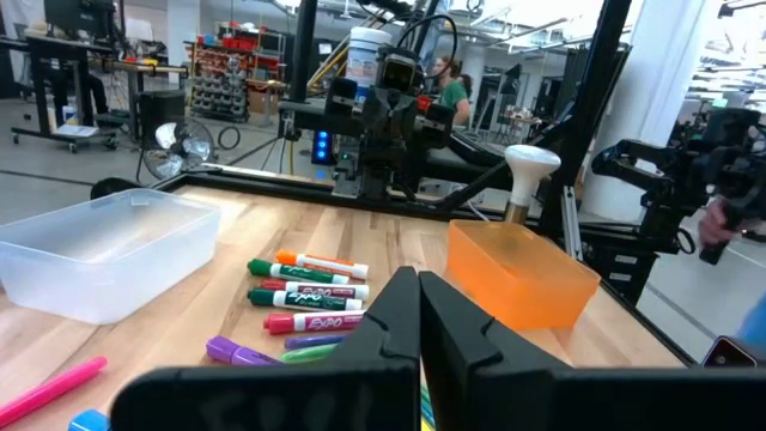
what sideways move puts the gripper in line with the pink marker at (76,376)? Answer: 0.254 m left
what sideways move puts the gripper in line with the purple marker at (228,357)? Answer: 0.154 m left
What is the projected distance from the fingertips to the pink marker at (76,376) along the approach direction? Answer: 0.144 m
How much approach distance remains between the fingertips and the purple marker at (228,357)? Answer: 0.190 m
gripper cam: up or down to line up with the purple marker at (228,357)? Answer: Down
